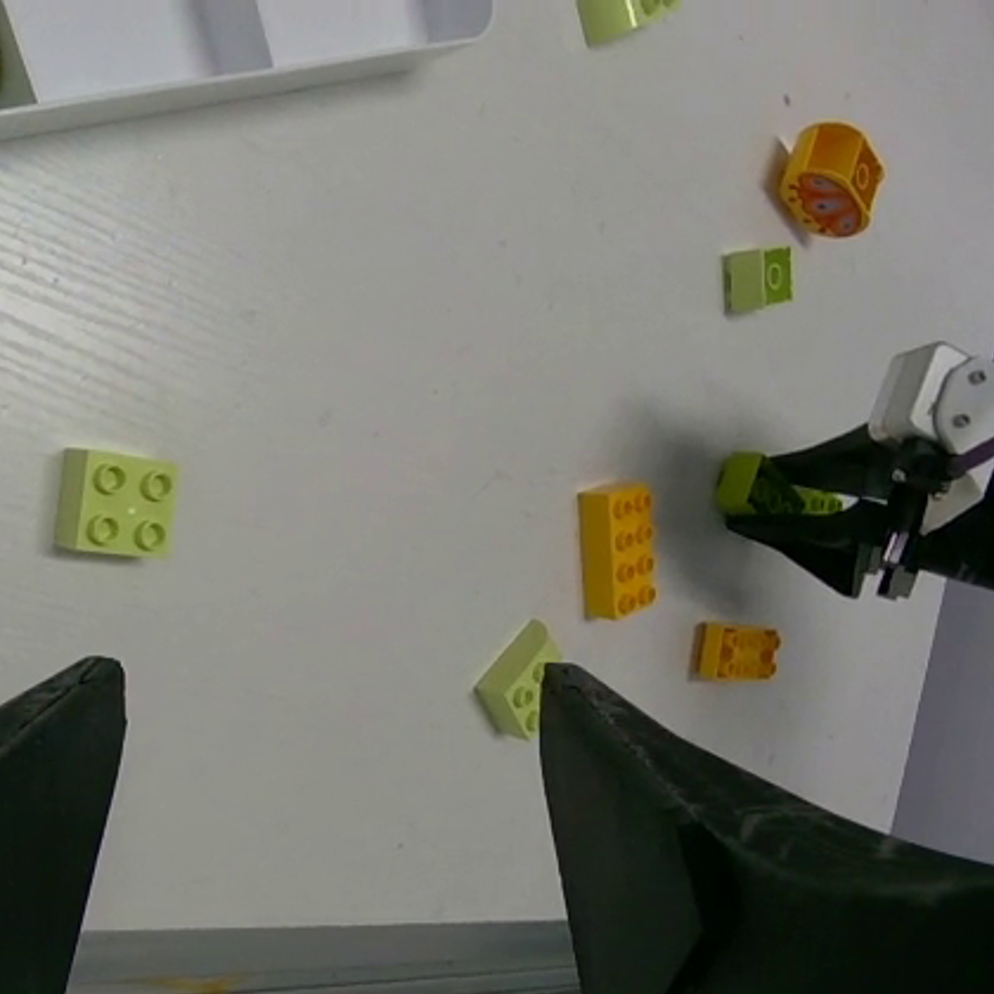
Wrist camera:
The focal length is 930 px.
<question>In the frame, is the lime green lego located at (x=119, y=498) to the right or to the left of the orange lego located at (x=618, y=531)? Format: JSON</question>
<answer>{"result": "left"}</answer>
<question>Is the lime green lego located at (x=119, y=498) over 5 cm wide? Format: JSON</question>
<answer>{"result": false}</answer>
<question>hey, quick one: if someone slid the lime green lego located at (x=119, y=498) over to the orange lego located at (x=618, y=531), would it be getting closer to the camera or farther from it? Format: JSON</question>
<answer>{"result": "farther"}</answer>
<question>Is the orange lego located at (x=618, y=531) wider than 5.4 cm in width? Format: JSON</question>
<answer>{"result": false}</answer>
